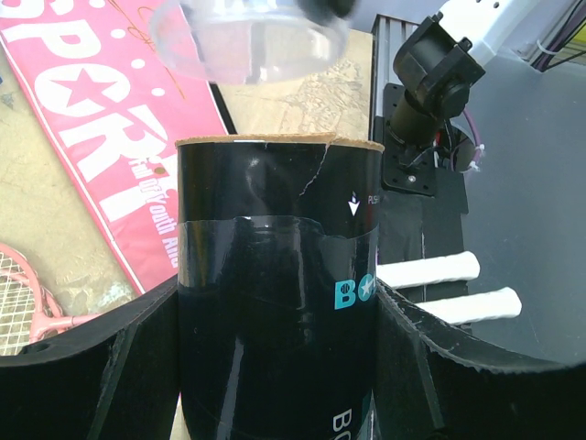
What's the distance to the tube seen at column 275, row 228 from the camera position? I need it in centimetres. Depth: 9.1 centimetres.
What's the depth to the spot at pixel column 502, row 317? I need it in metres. The depth is 0.363 metres.
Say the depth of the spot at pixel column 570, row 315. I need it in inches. It's roughly 15.3 inches from the lens.
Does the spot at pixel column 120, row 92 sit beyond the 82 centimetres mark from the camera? no
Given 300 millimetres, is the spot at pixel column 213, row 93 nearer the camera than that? no
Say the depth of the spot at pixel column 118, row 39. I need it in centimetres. Close to 49.0 centimetres.
